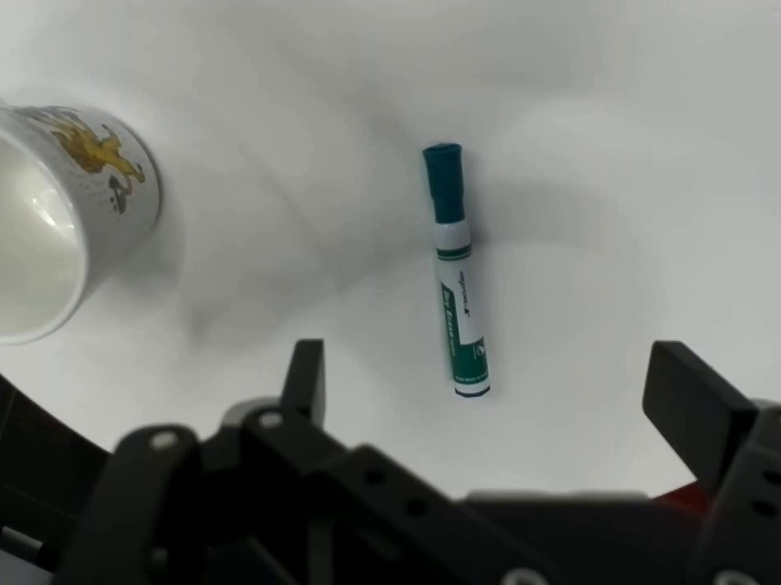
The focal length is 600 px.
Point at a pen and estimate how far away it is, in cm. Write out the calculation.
Pixel: (459, 277)
Edge pixels: (440, 143), (471, 397)
Span in pixels = sqrt((471 - 440)^2 + (397 - 143)^2) = 256 px
Real span ≈ 13.5 cm
Depth = focal length * real span / span in pixels = 600 * 13.5 / 256 = 31.6 cm
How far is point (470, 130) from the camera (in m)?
0.28
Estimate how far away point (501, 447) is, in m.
0.35
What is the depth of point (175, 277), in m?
0.33
